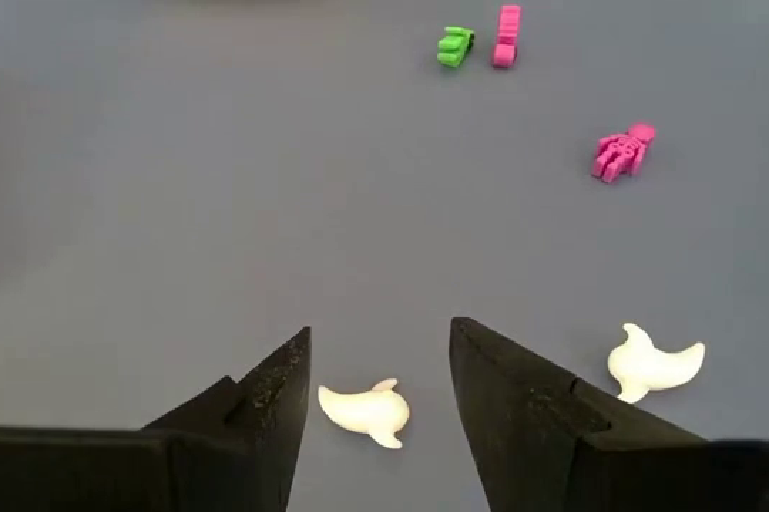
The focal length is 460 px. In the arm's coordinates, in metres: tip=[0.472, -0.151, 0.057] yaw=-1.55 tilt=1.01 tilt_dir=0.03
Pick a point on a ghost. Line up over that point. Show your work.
Ghost: pixel (365, 413)
Spot straight below the gripper: (363, 413)
Gap right in the picture ~ 0.000 m
Gap up in the picture ~ 0.000 m
Picture right, in the arm's axes = (cos(yaw), sin(yaw)) = (cos(-1.55), sin(-1.55)) = (0.021, -1.000)
Picture up, in the arm's axes = (-sin(yaw), cos(yaw)) = (1.000, 0.021)
Move = gap right * picture right + gap up * picture up = 0.000 * (0.021, -1.000) + 0.000 * (1.000, 0.021) = (0.000, 0.000) m
New position = tip + move = (0.472, -0.151) + (0.000, 0.000) = (0.472, -0.151) m
Distance to move = sqrt(0.000**2 + 0.000**2) = 0.000 m
Lined up before moving (within 0.02 m)? 0.000 < 0.02, so yes
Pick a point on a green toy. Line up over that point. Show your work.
Green toy: pixel (454, 46)
Spot straight below the gripper: (363, 413)
Gap right in the picture ~ 0.060 m
Gap up in the picture ~ 0.197 m
Picture right, in the arm's axes = (cos(yaw), sin(yaw)) = (cos(-1.55), sin(-1.55)) = (0.021, -1.000)
Picture up, in the arm's axes = (-sin(yaw), cos(yaw)) = (1.000, 0.021)
Move = gap right * picture right + gap up * picture up = 0.060 * (0.021, -1.000) + 0.197 * (1.000, 0.021) = (0.198, -0.056) m
New position = tip + move = (0.472, -0.151) + (0.198, -0.056) = (0.670, -0.207) m
Distance to move = sqrt(0.198**2 + (-0.056)**2) = 0.206 m
Lined up before moving (within 0.02 m)? 0.206 >= 0.02, so no
